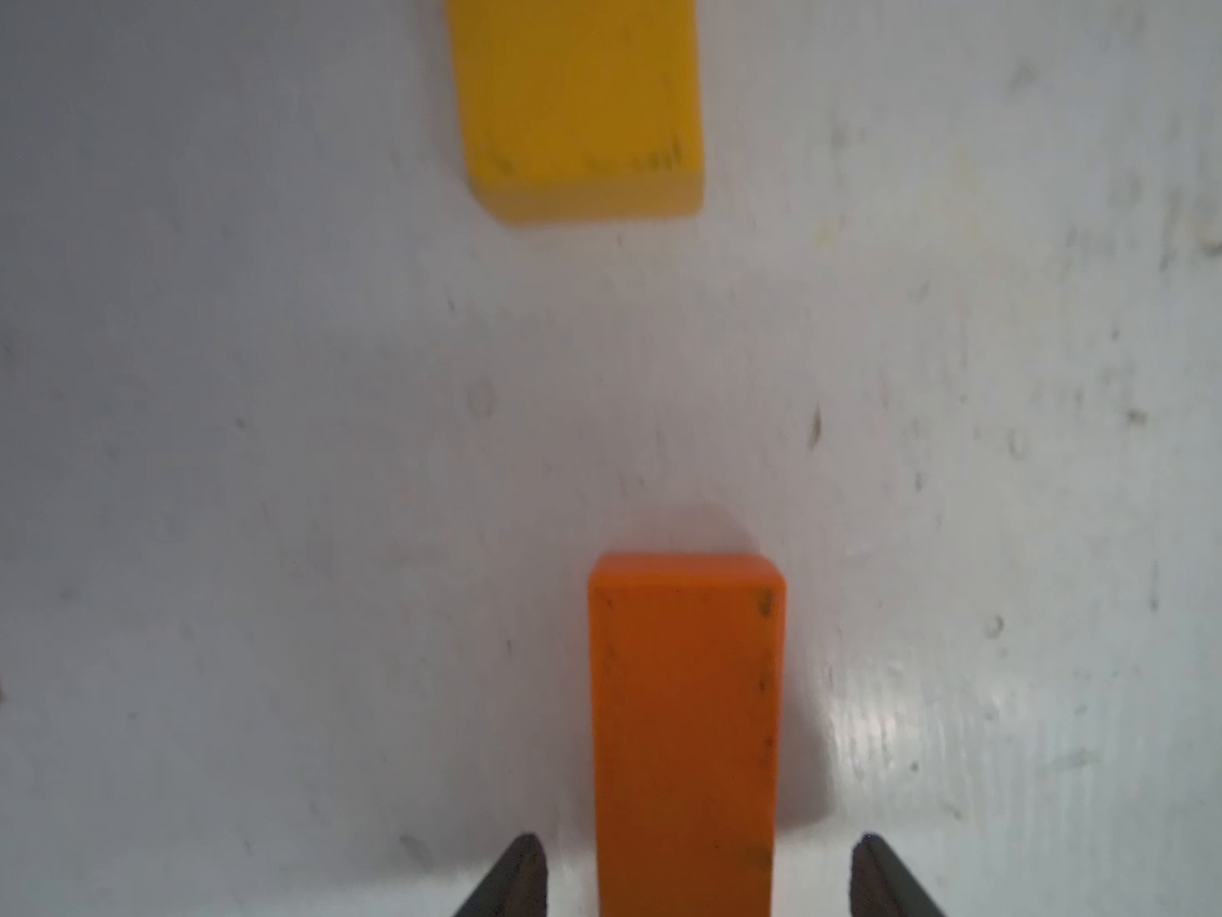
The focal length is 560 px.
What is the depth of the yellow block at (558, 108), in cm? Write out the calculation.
Actual size ≈ 2.9 cm
Edge pixels: (458, 113), (701, 101)
Apparent size = √((701 - 458)² + (113 - 101)²) = 243 px
Distance = focal length × actual size / apparent size = 560 × 2.9 / 243 = 6.7 cm
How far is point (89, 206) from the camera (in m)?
0.078
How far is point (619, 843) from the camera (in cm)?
8.3
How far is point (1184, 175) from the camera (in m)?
0.082
